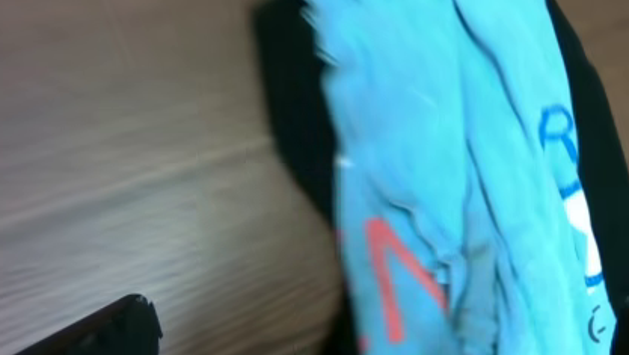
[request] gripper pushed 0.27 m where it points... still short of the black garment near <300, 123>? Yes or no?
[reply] No
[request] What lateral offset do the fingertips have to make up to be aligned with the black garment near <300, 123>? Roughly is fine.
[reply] Left 0.04 m
